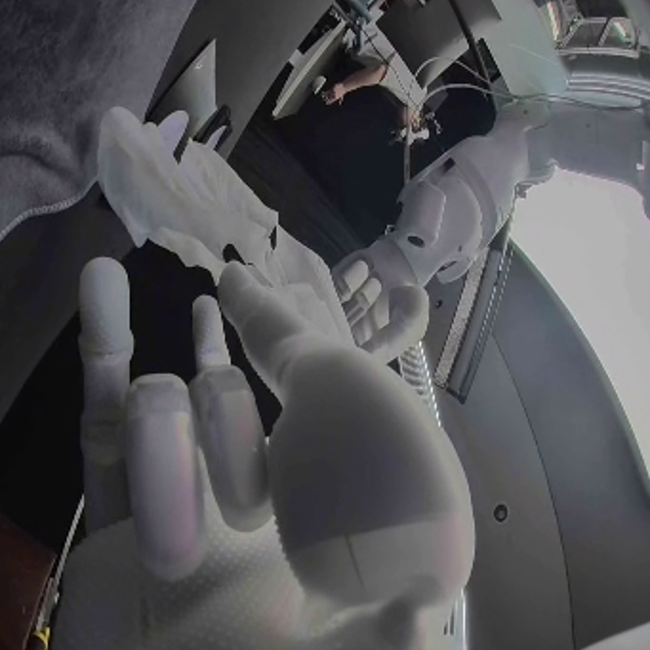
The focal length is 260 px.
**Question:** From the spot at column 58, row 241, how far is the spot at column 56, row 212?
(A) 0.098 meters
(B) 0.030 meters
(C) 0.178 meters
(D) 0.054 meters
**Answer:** (B)

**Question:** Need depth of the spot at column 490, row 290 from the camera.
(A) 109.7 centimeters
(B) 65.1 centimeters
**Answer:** (B)

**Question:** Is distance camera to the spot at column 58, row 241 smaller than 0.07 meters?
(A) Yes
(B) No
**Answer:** (B)

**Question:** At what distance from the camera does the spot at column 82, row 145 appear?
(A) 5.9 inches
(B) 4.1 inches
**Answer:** (B)

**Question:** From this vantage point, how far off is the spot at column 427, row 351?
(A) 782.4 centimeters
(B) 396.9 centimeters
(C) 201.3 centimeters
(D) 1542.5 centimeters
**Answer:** (C)

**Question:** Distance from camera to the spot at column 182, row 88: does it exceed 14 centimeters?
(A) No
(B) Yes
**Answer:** (B)

